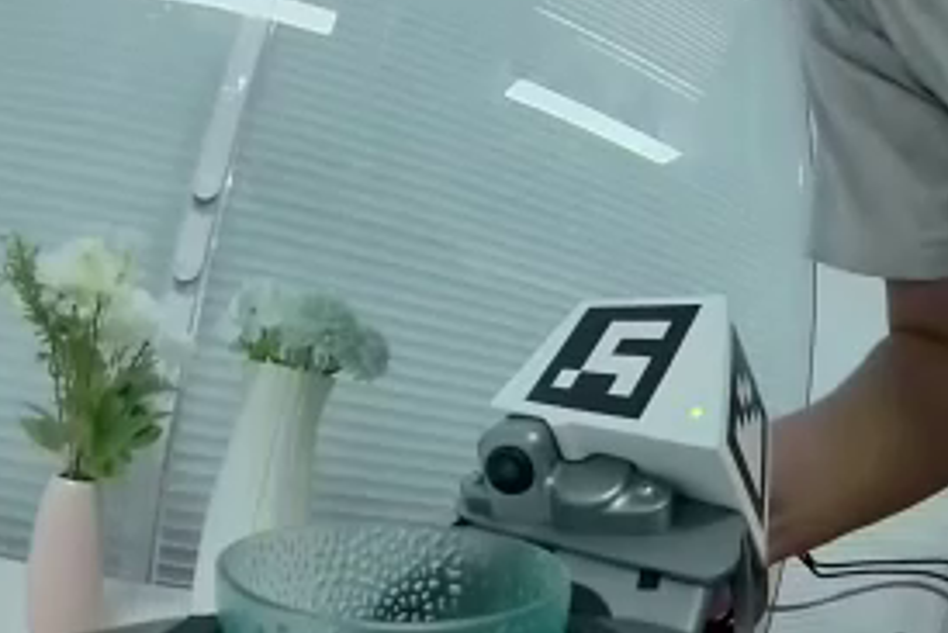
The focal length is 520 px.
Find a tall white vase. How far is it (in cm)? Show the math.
Location: (268, 472)
Edges: (218, 481), (305, 505)
Apparent size = sqrt((305 - 218)^2 + (505 - 481)^2) = 90 px
Real size ≈ 7.1 cm
Depth = focal length * real size / apparent size = 520 * 7.1 / 90 = 41.0 cm
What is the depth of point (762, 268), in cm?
85.2
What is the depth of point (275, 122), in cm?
58.1
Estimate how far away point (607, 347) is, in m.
0.182
